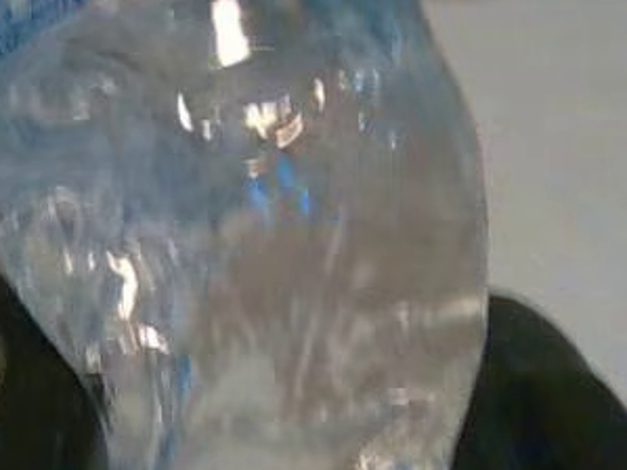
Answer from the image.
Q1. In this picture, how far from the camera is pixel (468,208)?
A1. Roughly 0.089 meters.

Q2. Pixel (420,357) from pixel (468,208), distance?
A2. Roughly 0.017 meters.

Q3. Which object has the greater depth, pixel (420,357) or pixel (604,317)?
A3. Pixel (604,317).

